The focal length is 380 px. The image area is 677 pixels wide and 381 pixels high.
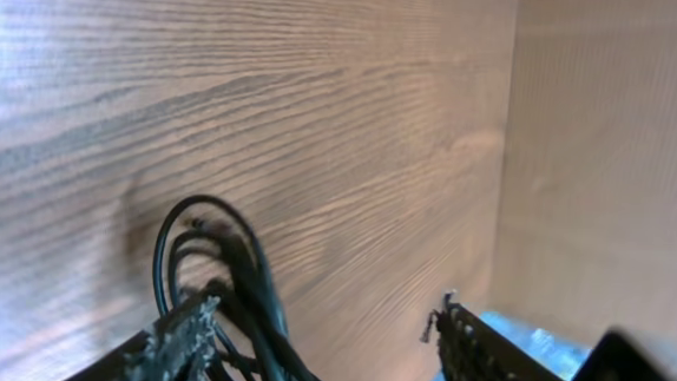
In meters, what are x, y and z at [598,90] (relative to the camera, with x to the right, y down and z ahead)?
(0.428, -0.165, 0.633)

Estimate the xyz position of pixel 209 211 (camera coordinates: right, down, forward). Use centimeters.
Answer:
(-9.1, 1.5, 26.7)

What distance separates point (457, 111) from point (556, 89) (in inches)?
9.69

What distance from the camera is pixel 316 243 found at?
0.365m

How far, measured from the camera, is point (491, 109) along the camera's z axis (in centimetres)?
66.1

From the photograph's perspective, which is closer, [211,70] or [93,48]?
[93,48]

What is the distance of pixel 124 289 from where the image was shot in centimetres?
23.1

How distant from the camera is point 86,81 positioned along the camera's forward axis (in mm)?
194

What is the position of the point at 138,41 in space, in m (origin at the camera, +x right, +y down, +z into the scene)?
(-0.112, -0.084, 0.210)

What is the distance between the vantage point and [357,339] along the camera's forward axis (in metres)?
0.461

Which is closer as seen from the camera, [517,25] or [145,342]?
[145,342]

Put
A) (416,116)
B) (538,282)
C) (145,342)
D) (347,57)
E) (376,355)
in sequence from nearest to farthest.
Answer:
(145,342) → (347,57) → (416,116) → (376,355) → (538,282)

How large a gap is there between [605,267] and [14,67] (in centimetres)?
87.0

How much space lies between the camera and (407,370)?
59.5 cm

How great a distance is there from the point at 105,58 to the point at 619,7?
70.5 centimetres

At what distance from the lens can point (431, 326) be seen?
24.98 inches

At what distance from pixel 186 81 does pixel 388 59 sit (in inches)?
9.10

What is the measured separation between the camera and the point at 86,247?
0.210 meters

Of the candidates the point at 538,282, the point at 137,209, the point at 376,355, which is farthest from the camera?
the point at 538,282

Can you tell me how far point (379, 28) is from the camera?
378 millimetres

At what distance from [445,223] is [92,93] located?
50.8cm

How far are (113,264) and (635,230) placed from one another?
78.7cm

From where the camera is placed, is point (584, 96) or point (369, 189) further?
point (584, 96)
